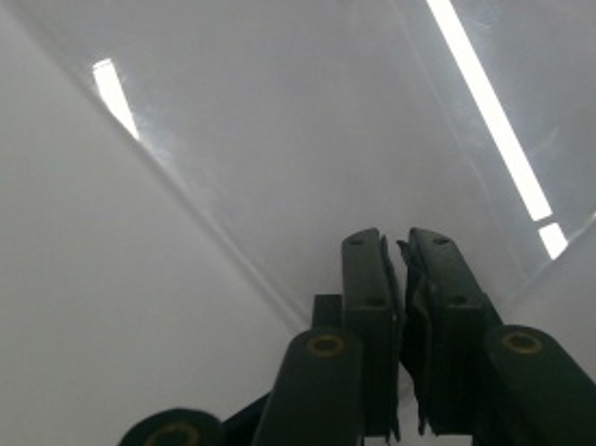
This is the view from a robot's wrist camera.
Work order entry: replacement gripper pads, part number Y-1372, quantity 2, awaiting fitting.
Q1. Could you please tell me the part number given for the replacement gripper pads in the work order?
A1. The part number given for the replacement gripper pads is Y-1372.

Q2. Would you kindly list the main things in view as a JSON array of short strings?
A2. ["dark two-fingered gripper", "shiny transparent or glossy sheet-like object", "pale plain surface"]

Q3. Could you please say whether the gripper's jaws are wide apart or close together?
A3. The gripper's jaws are close together, with only a narrow gap between them.

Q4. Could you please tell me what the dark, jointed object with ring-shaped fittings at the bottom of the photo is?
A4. It is a robotic or hand-held gripper with two jaws.

Q5. which of the spot at pixel (549, 219) and the spot at pixel (172, 42) does the camera see from farther away
A5. the spot at pixel (172, 42)

